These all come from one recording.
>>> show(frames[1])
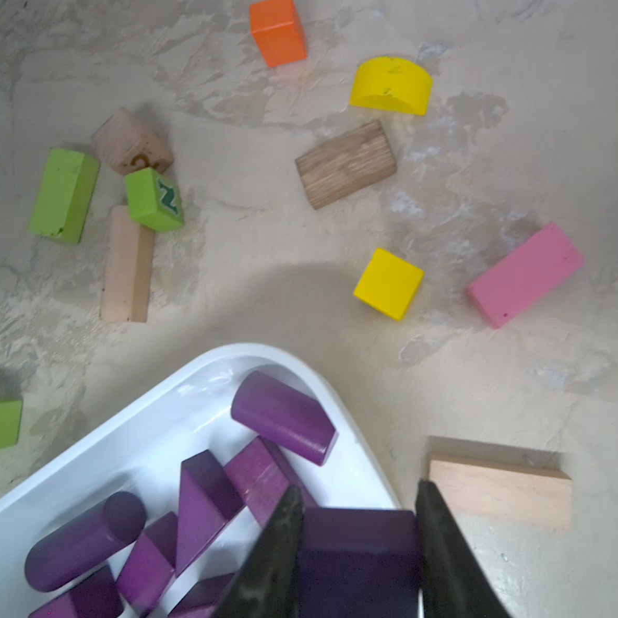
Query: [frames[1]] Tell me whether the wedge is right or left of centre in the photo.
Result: Left
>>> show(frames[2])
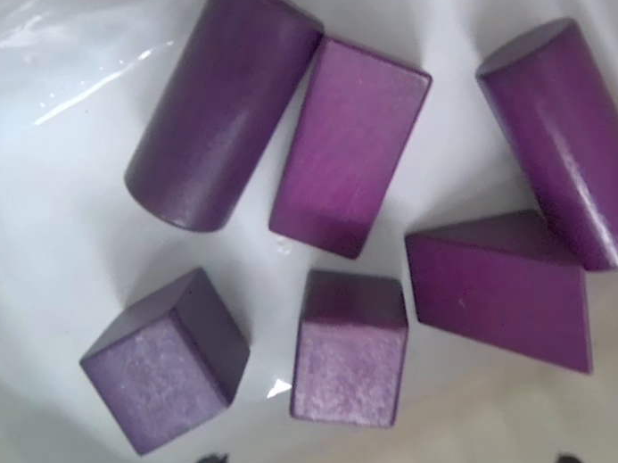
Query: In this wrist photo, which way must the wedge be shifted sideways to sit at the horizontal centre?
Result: Left
